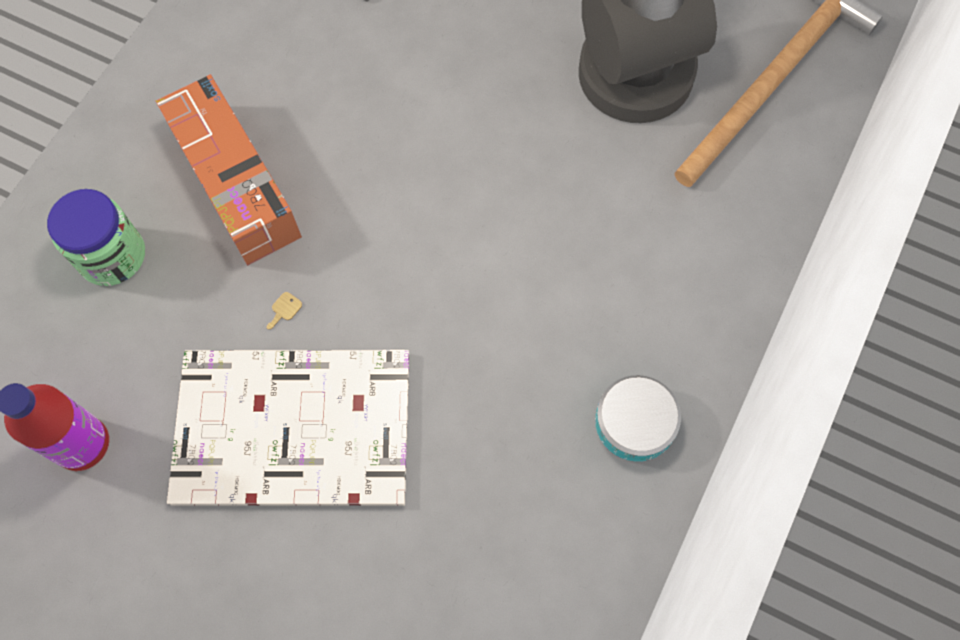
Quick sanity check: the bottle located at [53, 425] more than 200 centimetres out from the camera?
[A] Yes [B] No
B
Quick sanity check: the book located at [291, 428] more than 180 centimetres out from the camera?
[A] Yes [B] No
B
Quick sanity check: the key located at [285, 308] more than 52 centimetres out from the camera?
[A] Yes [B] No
A
